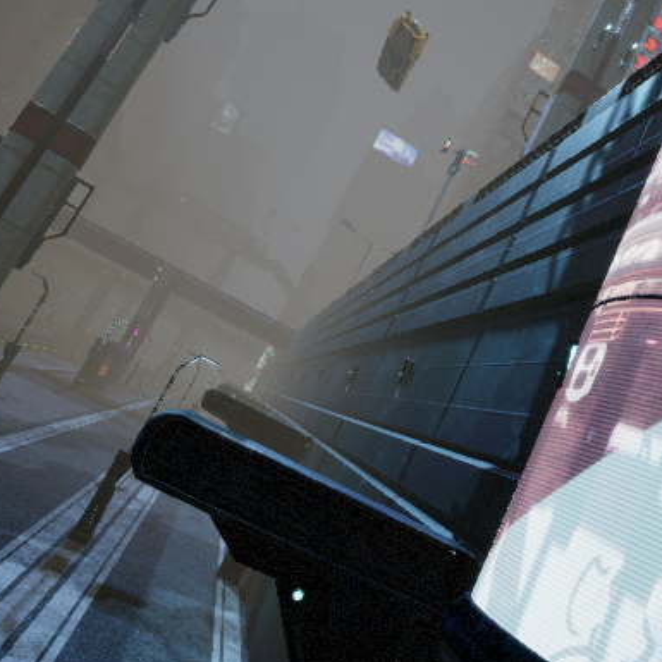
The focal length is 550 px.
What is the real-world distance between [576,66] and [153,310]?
4070 cm

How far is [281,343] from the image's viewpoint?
52.8 metres

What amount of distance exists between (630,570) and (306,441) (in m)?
14.1

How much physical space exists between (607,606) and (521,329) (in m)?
4.60

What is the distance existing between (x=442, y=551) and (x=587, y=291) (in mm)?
3462

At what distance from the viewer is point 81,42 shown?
18.1 m

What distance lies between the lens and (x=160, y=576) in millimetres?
14900

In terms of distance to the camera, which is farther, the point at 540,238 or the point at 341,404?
the point at 341,404

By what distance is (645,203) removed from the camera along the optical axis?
606 centimetres

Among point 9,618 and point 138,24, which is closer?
point 9,618

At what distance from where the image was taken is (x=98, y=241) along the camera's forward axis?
167ft

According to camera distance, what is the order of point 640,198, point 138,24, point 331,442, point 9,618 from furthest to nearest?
point 138,24 → point 331,442 → point 9,618 → point 640,198

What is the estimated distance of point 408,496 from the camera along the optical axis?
8778 millimetres

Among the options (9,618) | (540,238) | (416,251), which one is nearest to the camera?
(540,238)

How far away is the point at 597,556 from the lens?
4198 mm

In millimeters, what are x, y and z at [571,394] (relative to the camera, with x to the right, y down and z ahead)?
(2681, 703, 5960)

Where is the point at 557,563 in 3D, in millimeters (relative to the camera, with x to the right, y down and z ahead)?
(1932, 1963, 4567)

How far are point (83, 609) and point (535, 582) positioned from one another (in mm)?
10008

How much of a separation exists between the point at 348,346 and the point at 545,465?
14.5 meters

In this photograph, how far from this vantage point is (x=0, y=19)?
72.7 m

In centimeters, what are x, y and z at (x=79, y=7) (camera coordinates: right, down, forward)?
(-3100, -4027, 7010)

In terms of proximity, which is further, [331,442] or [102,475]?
[102,475]

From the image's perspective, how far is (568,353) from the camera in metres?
6.23
